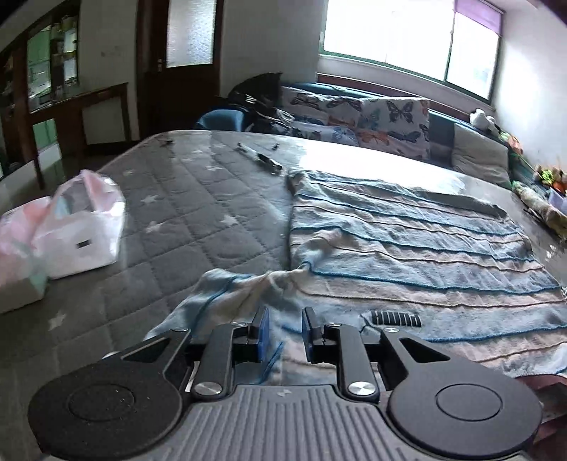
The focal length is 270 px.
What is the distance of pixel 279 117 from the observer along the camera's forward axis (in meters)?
1.463

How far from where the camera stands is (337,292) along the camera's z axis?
224 millimetres

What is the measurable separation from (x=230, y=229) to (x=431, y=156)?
203.5cm

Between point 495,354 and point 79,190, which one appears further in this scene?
point 79,190

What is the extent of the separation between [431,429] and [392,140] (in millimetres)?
1965

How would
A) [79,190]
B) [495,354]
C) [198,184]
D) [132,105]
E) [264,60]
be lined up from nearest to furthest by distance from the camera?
[495,354] < [79,190] < [198,184] < [264,60] < [132,105]

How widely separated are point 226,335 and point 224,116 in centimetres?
144.2

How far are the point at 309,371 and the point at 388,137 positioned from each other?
6.189 feet

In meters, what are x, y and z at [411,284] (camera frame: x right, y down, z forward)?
(0.123, 0.034, 0.238)

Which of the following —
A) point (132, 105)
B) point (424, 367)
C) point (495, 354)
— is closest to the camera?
point (424, 367)

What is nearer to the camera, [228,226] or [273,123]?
[228,226]

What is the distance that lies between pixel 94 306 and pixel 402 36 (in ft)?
10.258

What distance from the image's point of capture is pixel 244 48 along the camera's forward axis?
162.0 cm

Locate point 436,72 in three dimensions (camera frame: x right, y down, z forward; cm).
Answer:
(161.7, -190.4, 203.5)

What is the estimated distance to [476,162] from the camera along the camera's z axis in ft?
5.383

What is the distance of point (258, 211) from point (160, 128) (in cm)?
248.5

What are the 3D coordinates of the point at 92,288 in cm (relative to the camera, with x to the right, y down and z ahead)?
(-18.4, 3.7, 20.1)

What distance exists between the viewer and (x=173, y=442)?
0.042 m

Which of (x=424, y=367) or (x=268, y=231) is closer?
(x=424, y=367)

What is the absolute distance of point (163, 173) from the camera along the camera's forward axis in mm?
391

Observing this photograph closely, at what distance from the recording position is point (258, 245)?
27.1 centimetres

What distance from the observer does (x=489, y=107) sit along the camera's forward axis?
2.005 m

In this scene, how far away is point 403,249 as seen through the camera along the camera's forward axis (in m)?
0.288
